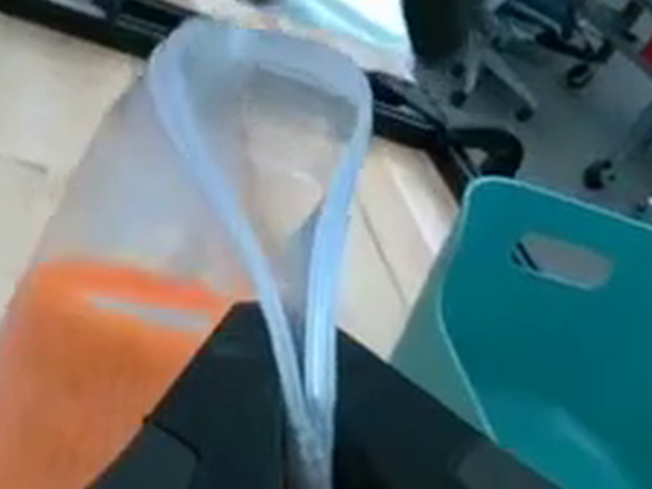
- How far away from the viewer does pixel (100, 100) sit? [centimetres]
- 57.8cm
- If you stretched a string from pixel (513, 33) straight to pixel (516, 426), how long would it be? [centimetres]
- 326.9cm
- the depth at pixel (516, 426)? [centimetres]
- 51.2cm
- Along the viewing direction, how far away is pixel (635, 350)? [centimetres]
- 50.7cm
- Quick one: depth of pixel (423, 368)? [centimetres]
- 41.5cm
